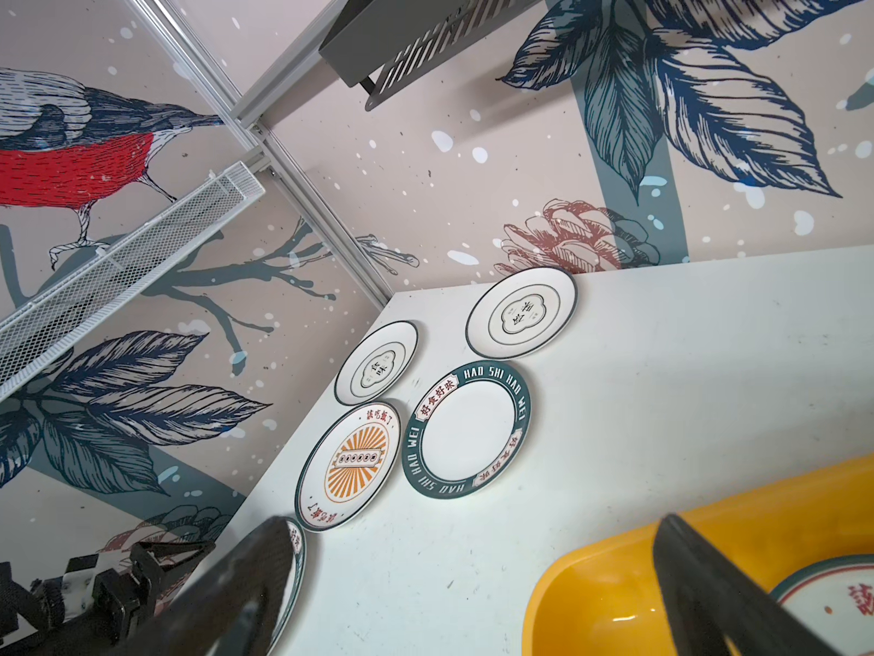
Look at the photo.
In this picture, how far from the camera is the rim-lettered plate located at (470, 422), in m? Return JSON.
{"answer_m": 0.470}
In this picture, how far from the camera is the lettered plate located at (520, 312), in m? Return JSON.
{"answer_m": 0.562}
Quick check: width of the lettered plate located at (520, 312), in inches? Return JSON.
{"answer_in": 7.1}
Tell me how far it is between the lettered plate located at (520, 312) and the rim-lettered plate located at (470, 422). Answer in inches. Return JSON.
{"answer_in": 7.1}
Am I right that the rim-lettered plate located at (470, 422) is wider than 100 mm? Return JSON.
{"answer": true}
